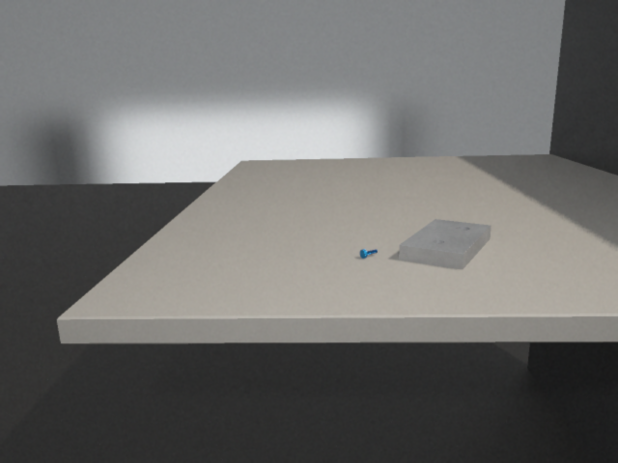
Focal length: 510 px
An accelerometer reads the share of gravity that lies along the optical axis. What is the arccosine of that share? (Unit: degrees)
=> 74°
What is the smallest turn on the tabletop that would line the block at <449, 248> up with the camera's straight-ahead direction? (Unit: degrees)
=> 32°
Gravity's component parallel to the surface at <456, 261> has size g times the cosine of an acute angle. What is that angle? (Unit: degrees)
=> 0°
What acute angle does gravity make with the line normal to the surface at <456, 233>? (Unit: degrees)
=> 2°
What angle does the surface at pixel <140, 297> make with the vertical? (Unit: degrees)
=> 90°
